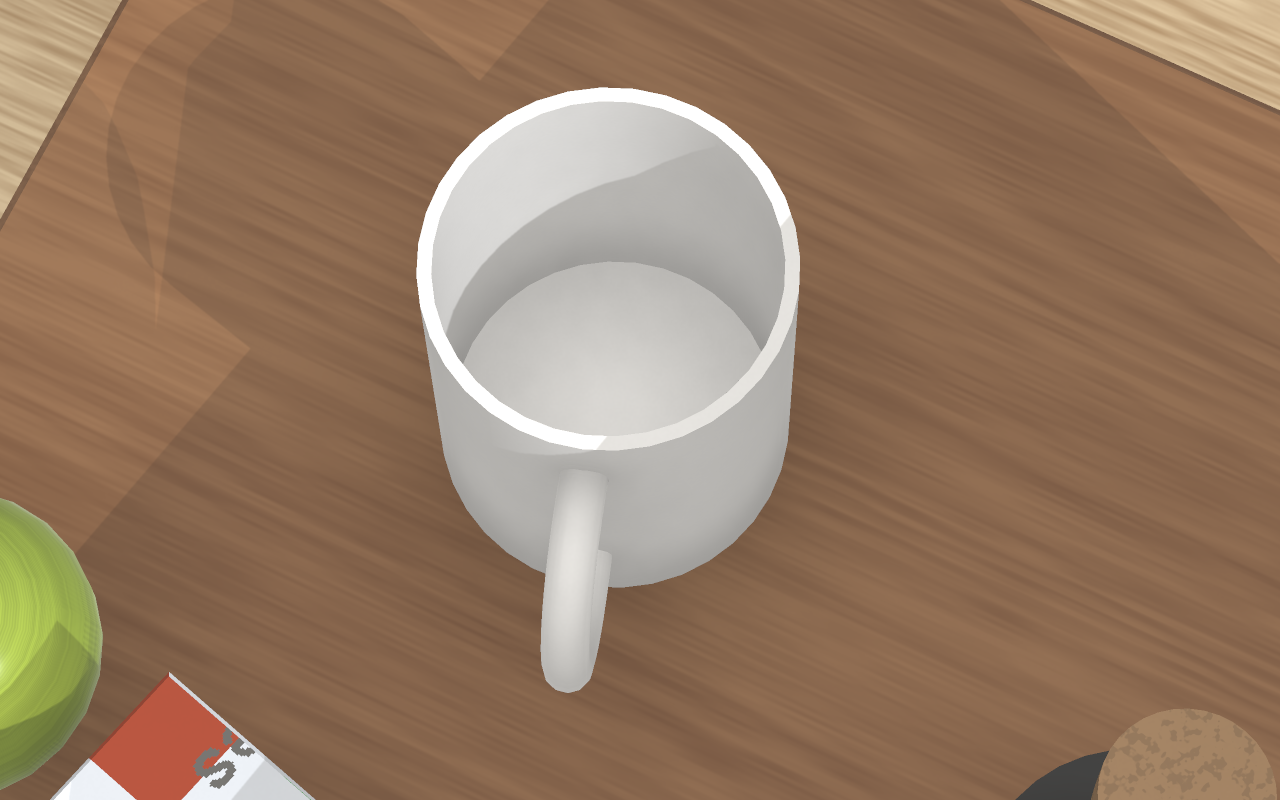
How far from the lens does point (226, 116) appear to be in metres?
1.09

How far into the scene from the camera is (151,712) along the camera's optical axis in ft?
3.15

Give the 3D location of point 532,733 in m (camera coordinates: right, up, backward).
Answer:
(-0.023, -0.072, -1.049)

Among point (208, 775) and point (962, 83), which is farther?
point (962, 83)

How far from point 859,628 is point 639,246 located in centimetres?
9.7

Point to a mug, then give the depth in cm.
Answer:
[609,331], 107.2 cm

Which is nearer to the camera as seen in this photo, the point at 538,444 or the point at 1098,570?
the point at 538,444

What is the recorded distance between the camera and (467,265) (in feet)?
3.36

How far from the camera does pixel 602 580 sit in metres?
1.03

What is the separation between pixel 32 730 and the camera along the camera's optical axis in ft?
3.30

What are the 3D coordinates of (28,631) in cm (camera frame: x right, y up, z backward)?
(-12.6, -4.8, -99.9)

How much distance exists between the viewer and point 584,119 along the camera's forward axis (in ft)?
3.25

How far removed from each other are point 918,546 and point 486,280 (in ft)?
0.37

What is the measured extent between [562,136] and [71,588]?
14.0 centimetres

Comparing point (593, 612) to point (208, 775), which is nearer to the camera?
point (208, 775)

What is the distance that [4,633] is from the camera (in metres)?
1.00

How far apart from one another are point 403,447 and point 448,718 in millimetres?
62

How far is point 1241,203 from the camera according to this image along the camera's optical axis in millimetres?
1084
